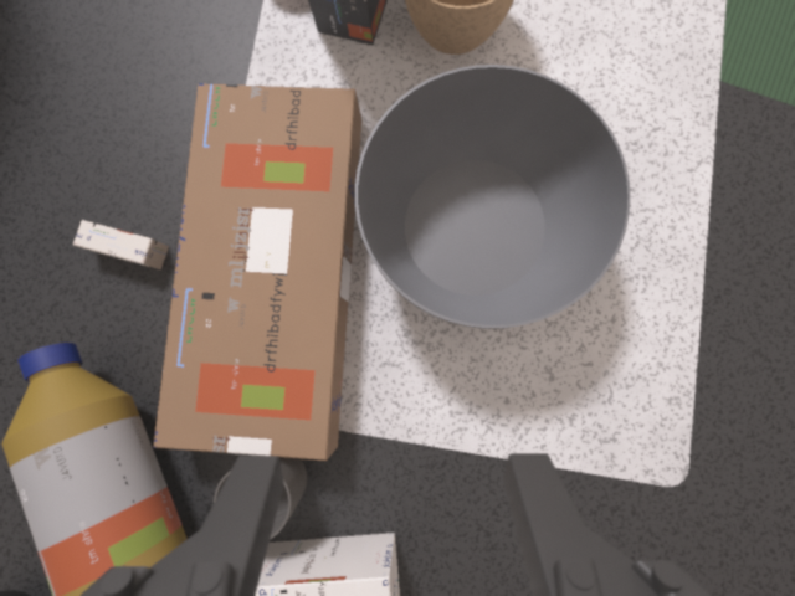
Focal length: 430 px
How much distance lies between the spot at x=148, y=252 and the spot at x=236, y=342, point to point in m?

0.096

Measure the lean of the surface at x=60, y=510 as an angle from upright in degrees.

84

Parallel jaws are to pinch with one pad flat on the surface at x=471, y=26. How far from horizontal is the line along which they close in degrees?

5

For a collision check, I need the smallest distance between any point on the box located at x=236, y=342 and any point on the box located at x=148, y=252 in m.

0.029

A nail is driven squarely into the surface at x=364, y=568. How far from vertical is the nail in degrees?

90

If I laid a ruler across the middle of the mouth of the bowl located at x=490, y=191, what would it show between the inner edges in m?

0.146

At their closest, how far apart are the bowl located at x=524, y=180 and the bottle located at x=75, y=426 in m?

0.181

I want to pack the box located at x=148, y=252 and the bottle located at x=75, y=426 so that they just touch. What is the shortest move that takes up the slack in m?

0.062

